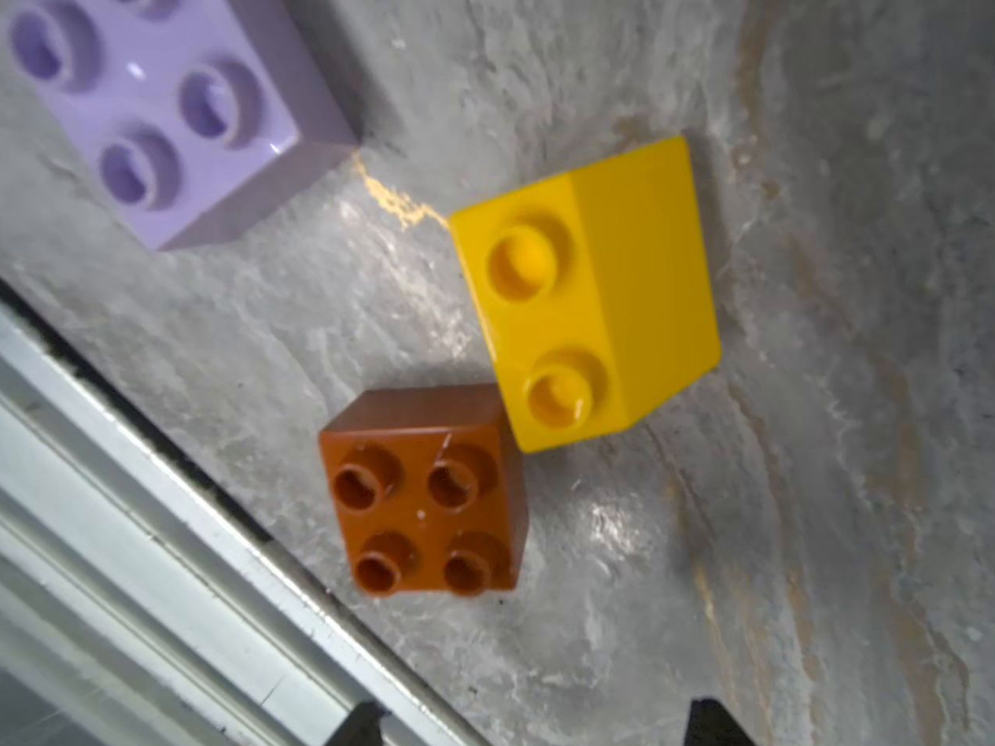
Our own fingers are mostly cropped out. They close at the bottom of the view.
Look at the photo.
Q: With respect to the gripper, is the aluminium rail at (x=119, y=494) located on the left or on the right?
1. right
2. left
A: 2. left
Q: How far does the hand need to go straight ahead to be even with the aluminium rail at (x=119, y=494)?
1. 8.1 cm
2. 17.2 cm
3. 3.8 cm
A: 3. 3.8 cm
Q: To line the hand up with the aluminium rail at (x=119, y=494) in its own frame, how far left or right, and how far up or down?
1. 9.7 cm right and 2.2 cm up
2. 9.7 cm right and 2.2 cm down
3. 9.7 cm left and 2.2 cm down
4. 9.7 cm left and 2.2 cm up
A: 4. 9.7 cm left and 2.2 cm up
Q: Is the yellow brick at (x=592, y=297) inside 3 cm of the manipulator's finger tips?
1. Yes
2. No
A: 2. No
